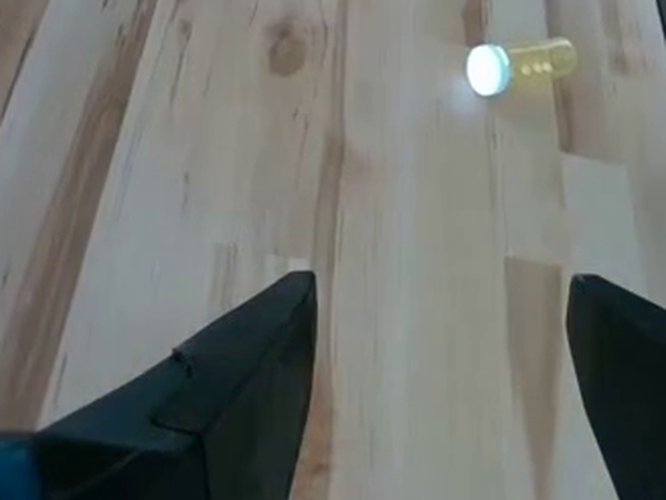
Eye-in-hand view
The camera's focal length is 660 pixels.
How much lateral travel brings the tool tip in line with the white-capped yellow bottle? Report lengths in cm. Answer in JSON. Positive means right.
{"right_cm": 8}
How much farther forward along the gripper's pointing direction is the white-capped yellow bottle than the fingertips? Report lengths in cm. Answer in JSON.
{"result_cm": 29}
